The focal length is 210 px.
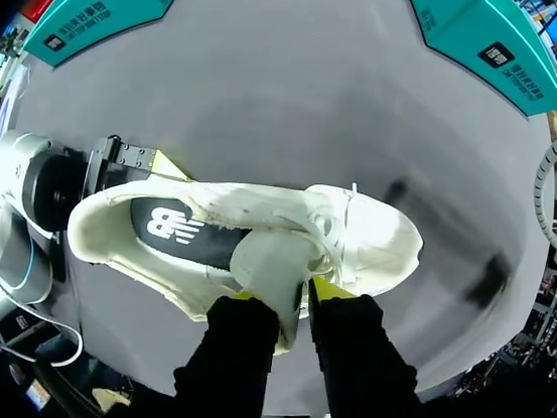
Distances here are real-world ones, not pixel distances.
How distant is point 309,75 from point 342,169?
11.1 cm

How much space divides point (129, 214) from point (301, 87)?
0.700 feet

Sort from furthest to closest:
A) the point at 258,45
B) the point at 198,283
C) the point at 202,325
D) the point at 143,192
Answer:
the point at 202,325, the point at 258,45, the point at 198,283, the point at 143,192

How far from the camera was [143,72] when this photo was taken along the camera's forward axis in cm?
19.6

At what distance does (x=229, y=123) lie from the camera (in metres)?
0.202

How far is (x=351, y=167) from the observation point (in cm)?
20.5

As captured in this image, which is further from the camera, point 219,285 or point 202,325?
point 202,325

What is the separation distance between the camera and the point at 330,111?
20.0 cm

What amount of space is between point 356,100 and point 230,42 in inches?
6.50

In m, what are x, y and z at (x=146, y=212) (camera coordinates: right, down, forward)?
(-0.119, 0.004, 0.166)

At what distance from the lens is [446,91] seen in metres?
0.193

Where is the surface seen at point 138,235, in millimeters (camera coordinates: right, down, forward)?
(-133, 26, 170)

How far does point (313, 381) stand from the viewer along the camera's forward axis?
8.88 inches

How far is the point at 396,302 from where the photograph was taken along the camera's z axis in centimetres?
21.6

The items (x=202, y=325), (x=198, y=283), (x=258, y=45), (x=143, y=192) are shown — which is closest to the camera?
(x=143, y=192)

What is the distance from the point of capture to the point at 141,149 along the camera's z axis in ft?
0.544

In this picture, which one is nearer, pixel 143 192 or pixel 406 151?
pixel 143 192

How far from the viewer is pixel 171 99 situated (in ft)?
0.655

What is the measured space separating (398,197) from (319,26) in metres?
0.232

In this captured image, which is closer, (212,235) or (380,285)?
(380,285)

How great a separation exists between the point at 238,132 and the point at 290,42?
12.8 centimetres

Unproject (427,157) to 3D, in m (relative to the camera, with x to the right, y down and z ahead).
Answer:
(0.175, -0.060, 0.202)

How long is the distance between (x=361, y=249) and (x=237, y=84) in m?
0.202
